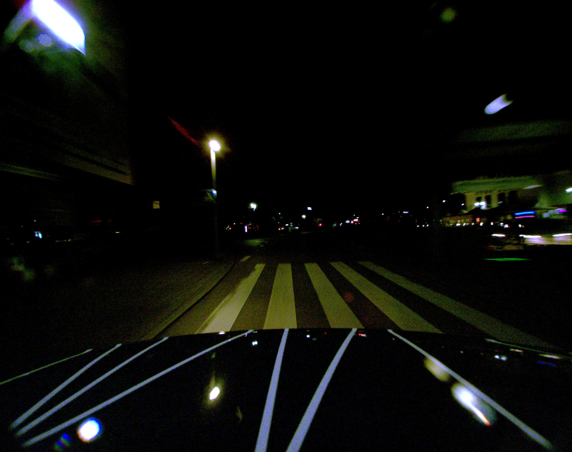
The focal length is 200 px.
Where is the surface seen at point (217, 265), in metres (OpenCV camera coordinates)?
(-2.92, 1.56, 8.45)

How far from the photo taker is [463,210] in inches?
1417

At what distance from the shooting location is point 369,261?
781cm

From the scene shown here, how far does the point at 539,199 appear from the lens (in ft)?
90.4

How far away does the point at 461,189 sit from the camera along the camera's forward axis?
771 cm

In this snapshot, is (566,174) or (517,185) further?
(566,174)

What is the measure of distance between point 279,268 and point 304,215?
5301 centimetres

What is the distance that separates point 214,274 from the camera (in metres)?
7.01

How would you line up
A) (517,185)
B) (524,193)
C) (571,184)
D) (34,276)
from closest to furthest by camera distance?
(34,276)
(517,185)
(571,184)
(524,193)

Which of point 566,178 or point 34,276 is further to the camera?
point 566,178

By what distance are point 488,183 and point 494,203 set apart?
37.9 metres

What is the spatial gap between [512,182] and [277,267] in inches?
371

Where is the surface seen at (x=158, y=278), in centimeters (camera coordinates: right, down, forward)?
(-425, 165, 660)

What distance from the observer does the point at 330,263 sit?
312 inches

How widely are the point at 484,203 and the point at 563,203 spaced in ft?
28.8

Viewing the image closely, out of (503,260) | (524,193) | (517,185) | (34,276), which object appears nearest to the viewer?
(34,276)

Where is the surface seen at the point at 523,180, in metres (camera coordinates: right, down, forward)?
(8.87, -1.78, 7.55)

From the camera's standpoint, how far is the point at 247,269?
7.70 m

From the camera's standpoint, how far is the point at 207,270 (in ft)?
25.2

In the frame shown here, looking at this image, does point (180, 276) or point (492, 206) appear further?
point (492, 206)

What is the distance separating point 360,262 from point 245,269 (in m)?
4.47

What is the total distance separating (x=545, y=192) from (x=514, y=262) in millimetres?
36103

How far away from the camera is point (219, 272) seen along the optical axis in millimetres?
7100
